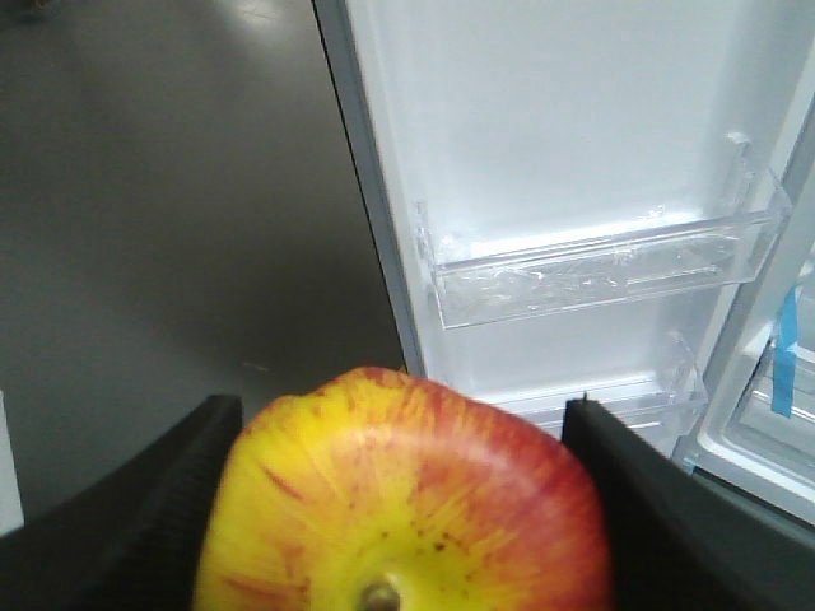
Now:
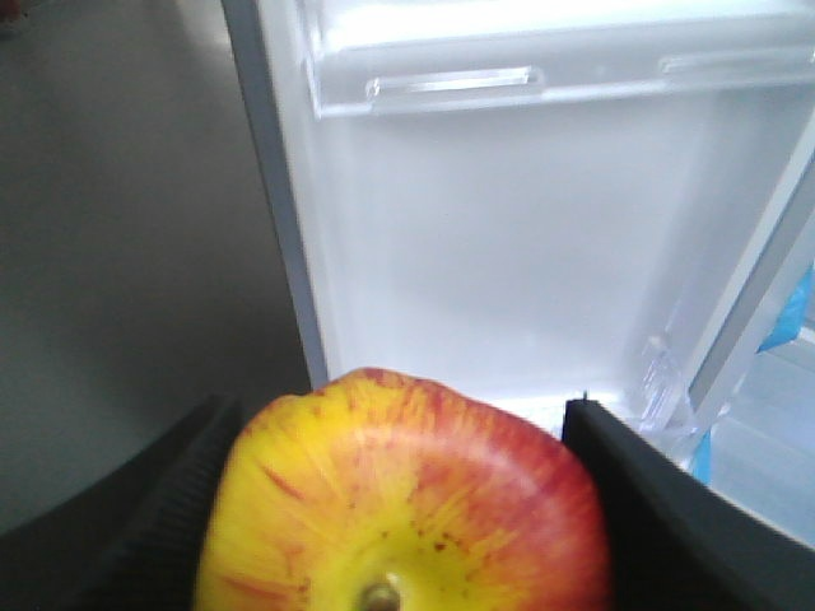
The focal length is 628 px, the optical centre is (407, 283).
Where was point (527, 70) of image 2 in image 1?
out of view
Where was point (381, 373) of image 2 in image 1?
moved
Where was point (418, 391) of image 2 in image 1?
moved
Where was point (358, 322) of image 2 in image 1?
[414, 133]
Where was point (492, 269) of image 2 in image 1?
[554, 62]
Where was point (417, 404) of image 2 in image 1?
moved
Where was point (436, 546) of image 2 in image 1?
moved
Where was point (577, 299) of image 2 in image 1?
[649, 100]
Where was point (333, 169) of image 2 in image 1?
out of view
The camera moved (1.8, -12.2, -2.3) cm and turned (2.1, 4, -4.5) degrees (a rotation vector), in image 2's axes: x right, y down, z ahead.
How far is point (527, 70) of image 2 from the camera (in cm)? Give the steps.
In image 1: out of view, so can't triangulate
Depth ~ 30.4 cm
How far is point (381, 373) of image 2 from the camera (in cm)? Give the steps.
In image 1: it moved, so can't triangulate
Depth ~ 10.2 cm
